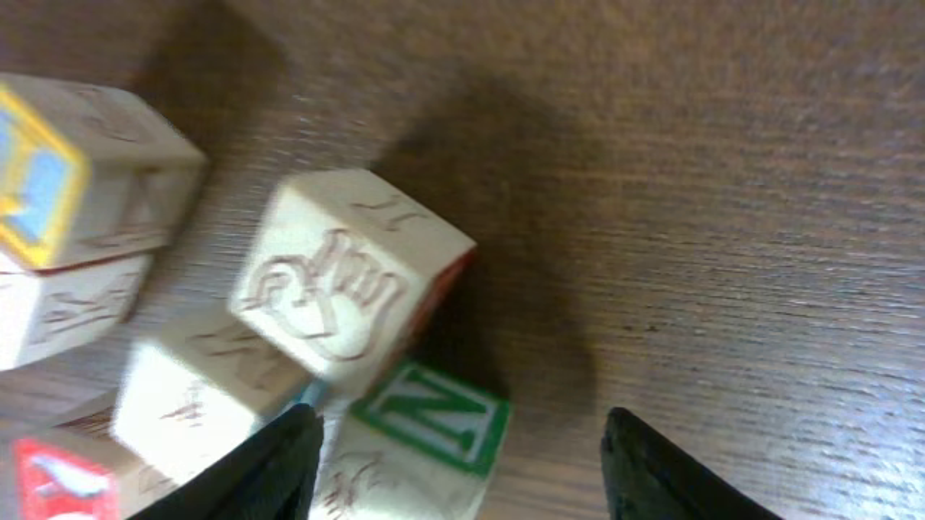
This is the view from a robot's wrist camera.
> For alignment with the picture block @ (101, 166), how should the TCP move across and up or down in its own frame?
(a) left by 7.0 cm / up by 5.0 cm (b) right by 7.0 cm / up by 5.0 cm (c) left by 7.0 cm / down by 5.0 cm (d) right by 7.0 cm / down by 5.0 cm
a
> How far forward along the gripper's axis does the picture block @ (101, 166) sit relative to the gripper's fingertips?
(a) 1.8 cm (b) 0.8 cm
a
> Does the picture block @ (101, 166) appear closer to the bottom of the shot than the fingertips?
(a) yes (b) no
b
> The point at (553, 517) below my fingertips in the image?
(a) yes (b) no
a
